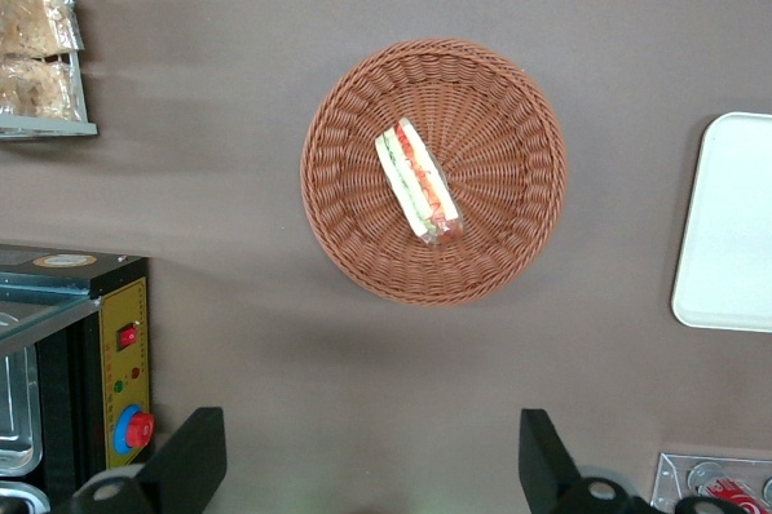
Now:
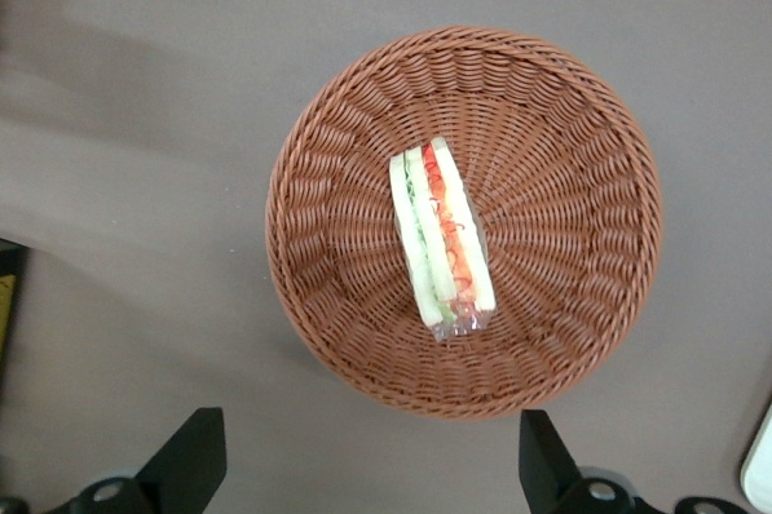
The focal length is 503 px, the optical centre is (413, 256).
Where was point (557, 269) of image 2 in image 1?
[506, 188]
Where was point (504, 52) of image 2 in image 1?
[432, 52]
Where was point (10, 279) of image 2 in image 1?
[144, 279]
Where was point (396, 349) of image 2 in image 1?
[409, 268]
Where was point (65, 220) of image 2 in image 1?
[167, 233]
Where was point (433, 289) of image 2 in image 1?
[418, 214]
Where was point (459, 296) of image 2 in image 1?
[434, 214]
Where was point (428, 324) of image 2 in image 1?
[419, 235]
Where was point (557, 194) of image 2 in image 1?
[493, 137]
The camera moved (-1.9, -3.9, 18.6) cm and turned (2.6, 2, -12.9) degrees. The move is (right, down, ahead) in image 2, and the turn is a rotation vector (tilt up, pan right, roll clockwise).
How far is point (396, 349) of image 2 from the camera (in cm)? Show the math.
Match in image 1: (409, 268)
Lens distortion: small
With the camera's turn undone = (409, 268) rotated by (-2.6, -2, 12.9) degrees = (386, 288)
Shift in y = 288 - 349 = -61 px
Pixels from centre = 288 - 256 = 32 px
Depth = (focal length * move down - pixels from centre * move ahead) / shift = (503 * (-3.9) - 32 * 18.6) / (-61) = (-1961.7 - 595.2) / (-61) = -2556.9 / (-61) = 41.9 cm
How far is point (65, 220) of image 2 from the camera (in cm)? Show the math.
Match in image 1: (167, 233)
Lens distortion: small
With the camera's turn undone = (167, 233) rotated by (-2.6, -2, 12.9) degrees = (155, 198)
Shift in x = 155 - 65 = 90 px
Pixels from centre = 155 - 413 = -258 px
Depth = (focal length * move right - pixels from centre * move ahead) / shift = (503 * (-1.9) - (-258) * 18.6) / 90 = (-955.7 - (-4798.8)) / 90 = 3843.1 / 90 = 42.7 cm
